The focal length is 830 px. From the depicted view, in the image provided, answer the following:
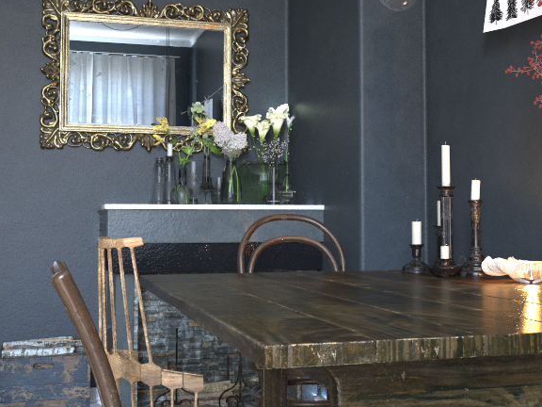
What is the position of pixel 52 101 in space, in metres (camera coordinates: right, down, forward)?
(-1.07, -0.50, 4.16)

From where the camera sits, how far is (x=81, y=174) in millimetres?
4229

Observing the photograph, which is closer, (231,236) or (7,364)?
(7,364)

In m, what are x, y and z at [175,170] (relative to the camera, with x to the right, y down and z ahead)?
(-0.47, -0.16, 4.17)

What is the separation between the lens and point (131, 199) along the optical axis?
429 centimetres

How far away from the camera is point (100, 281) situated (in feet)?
6.95

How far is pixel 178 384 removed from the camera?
1957 mm

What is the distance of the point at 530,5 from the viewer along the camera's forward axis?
255cm

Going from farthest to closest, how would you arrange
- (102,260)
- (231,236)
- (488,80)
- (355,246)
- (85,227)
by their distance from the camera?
(85,227) > (231,236) > (355,246) > (488,80) > (102,260)

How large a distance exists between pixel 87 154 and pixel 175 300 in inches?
99.3

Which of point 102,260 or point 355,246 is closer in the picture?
point 102,260

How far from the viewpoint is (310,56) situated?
13.5 feet

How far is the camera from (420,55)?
138 inches

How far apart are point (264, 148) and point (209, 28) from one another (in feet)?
2.27

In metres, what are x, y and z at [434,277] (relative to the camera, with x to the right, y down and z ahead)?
(0.48, 0.22, 2.43)

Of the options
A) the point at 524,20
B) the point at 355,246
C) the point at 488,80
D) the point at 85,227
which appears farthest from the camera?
the point at 85,227

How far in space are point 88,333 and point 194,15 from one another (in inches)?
129

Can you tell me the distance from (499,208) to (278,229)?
121 centimetres

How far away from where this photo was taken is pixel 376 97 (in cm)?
346

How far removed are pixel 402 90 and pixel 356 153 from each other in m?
0.33

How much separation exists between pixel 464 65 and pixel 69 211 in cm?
211

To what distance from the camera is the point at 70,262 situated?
4207 mm
